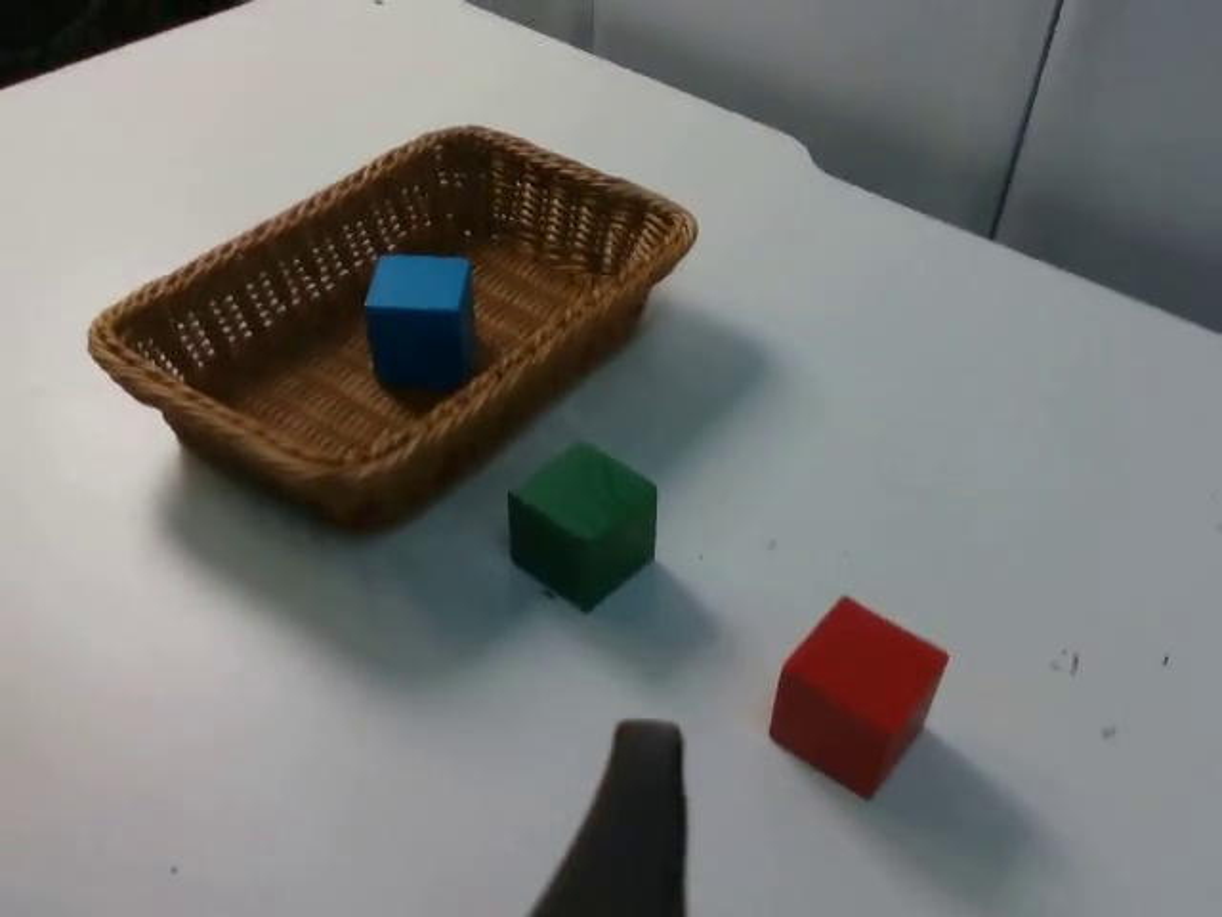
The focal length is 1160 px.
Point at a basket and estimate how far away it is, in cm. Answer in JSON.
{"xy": [243, 344], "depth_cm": 64.5}
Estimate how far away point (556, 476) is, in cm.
53.4
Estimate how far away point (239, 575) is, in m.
0.553
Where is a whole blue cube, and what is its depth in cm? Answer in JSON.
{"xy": [417, 300], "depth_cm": 60.5}
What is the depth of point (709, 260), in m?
0.758
